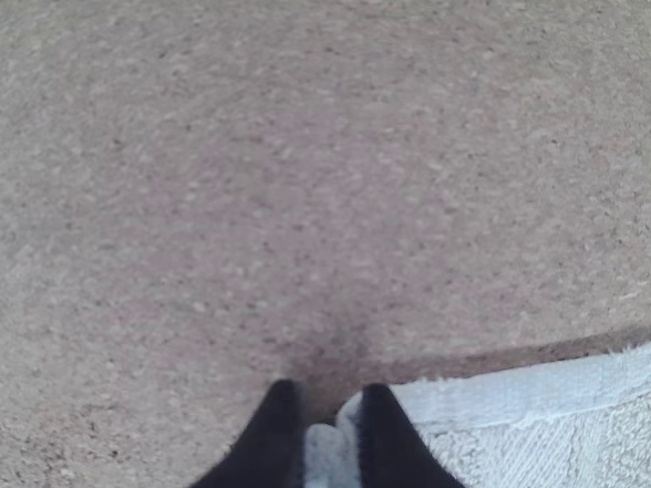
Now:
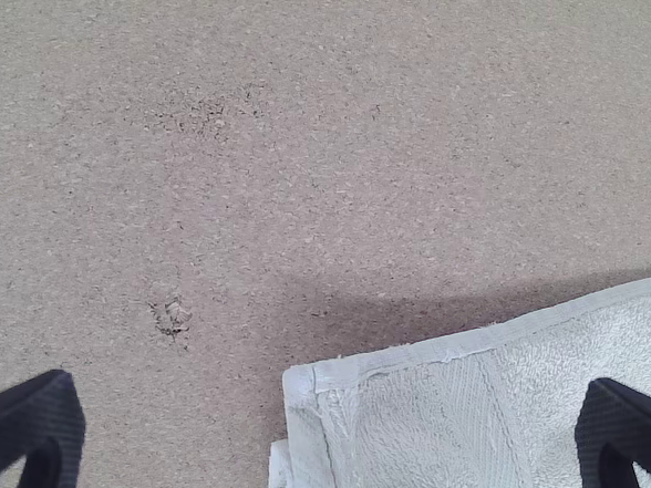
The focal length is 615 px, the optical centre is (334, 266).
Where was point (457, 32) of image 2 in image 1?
[524, 179]
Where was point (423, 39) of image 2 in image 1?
[441, 222]
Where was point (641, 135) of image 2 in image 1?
out of view
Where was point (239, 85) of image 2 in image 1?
[73, 410]
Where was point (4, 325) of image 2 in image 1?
out of view
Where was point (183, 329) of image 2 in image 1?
out of view
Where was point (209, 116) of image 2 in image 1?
[49, 462]
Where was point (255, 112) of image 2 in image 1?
[114, 452]
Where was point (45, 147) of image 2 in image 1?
out of view
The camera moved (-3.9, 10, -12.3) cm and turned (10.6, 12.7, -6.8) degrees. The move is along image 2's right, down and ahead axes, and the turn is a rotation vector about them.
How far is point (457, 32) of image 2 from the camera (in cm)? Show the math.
Same point in image 1: (524, 179)
Lens distortion: too large to triangulate
Depth by eye ≈ 22.3 cm
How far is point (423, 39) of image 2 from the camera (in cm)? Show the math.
Same point in image 1: (441, 222)
Lens distortion: too large to triangulate
Depth by eye ≈ 22.0 cm
